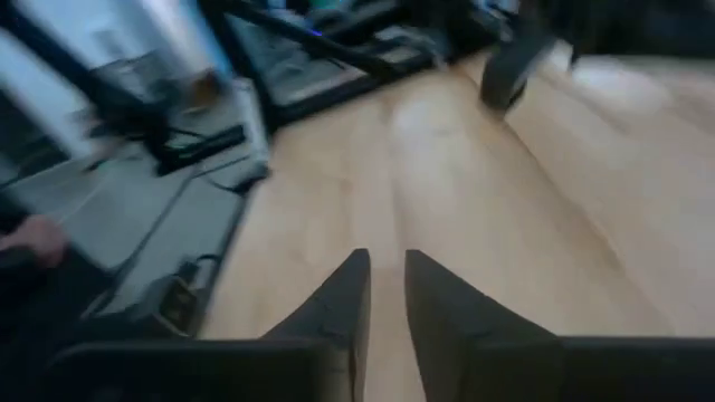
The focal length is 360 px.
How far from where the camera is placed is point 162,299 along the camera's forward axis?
0.307 m

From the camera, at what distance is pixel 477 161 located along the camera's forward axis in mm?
366

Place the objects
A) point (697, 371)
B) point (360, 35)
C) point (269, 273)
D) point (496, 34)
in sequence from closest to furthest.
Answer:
point (697, 371) → point (269, 273) → point (496, 34) → point (360, 35)

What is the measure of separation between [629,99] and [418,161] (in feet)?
0.690

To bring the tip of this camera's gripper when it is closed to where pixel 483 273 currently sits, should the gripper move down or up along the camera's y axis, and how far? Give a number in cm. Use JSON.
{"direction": "down", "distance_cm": 3.2}

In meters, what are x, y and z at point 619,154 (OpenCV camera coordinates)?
(0.220, -0.040, 0.298)

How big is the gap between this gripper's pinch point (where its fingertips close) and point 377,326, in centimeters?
16.9

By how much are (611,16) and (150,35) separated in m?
4.995

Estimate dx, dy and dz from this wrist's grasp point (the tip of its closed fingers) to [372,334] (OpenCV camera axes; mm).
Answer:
(2, 75, 150)

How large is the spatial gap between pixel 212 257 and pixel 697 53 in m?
0.430

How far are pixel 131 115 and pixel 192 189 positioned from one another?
0.181 m

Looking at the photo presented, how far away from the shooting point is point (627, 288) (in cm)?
21.4

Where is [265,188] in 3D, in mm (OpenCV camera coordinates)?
(-125, -21, 509)

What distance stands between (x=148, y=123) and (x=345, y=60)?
1.243 ft

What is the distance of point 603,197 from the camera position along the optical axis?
0.271 meters

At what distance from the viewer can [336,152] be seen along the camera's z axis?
0.507 meters

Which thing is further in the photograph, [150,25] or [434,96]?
[150,25]

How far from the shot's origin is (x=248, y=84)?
0.608 m

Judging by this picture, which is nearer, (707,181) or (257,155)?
(707,181)

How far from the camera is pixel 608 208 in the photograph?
0.263 m

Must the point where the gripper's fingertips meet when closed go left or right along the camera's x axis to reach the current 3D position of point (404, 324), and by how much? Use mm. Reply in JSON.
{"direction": "right", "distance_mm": 25}

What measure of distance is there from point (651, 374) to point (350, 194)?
0.377 metres

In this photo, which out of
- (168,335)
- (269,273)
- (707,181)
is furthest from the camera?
(269,273)

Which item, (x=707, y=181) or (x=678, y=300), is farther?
(x=707, y=181)

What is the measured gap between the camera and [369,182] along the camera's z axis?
1.355 feet

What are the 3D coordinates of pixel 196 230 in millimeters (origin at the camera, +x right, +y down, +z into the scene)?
(-214, 37, 489)

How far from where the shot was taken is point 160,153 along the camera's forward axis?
70.0 centimetres
